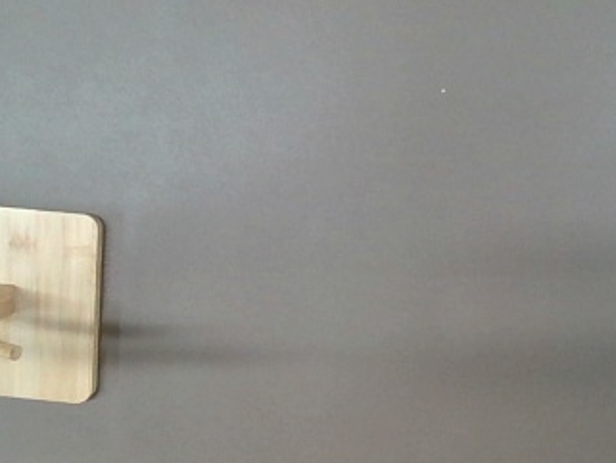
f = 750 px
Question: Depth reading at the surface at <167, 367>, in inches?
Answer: Approx. 25.0 inches

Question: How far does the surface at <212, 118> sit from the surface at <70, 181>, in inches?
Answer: Approx. 5.1 inches

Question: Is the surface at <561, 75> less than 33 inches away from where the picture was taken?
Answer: Yep

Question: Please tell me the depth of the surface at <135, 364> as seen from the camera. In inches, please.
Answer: Approx. 25.1 inches

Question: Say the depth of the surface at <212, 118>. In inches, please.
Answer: Approx. 24.3 inches

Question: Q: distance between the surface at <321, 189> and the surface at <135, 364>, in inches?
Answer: Approx. 8.6 inches

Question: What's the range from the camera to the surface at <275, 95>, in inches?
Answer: Approx. 24.1 inches

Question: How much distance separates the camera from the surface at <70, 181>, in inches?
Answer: Approx. 24.9 inches

